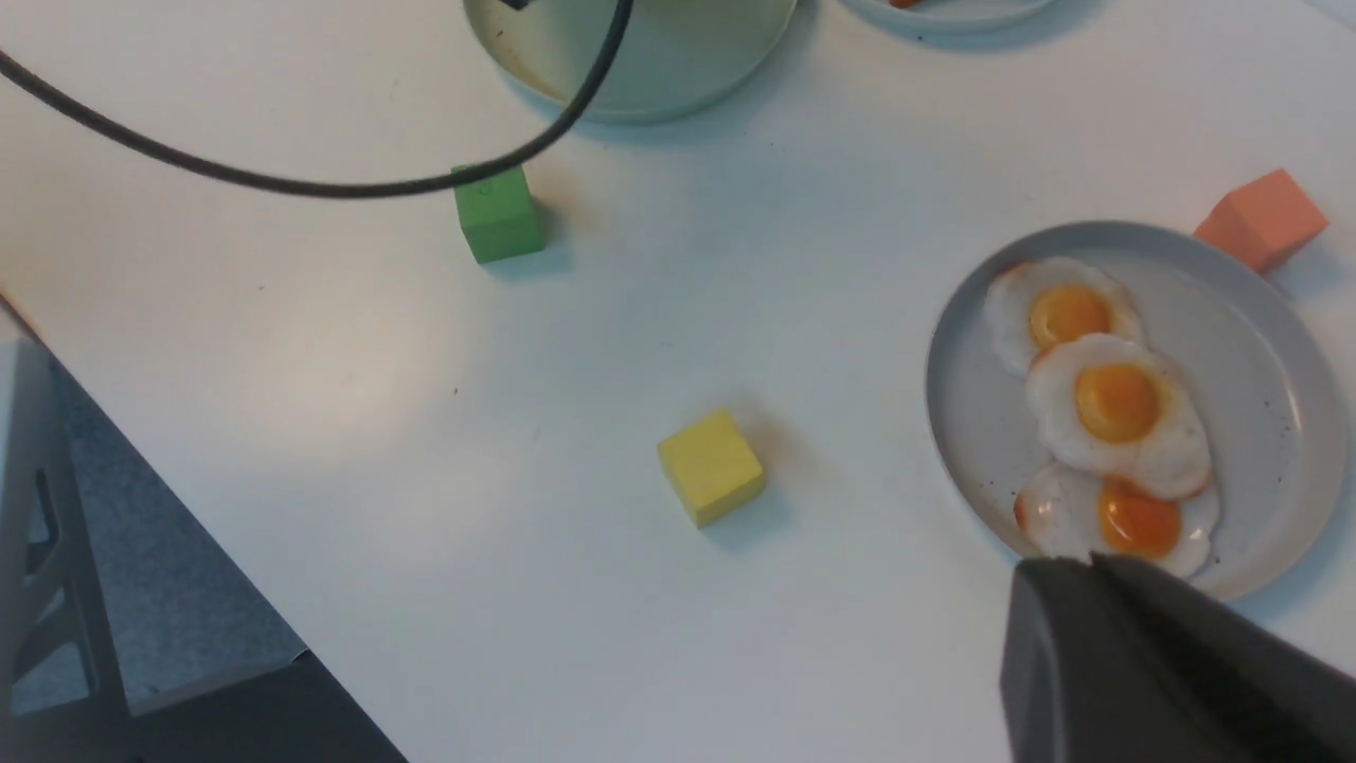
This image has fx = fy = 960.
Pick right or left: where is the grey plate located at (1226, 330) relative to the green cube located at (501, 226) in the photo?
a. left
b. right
b
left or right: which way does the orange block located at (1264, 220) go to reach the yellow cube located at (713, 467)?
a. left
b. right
a
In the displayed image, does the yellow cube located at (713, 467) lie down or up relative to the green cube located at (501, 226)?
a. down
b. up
a
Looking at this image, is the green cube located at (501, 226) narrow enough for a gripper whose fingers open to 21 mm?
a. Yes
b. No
b
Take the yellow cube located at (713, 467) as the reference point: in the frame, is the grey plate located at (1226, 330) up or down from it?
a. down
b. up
b
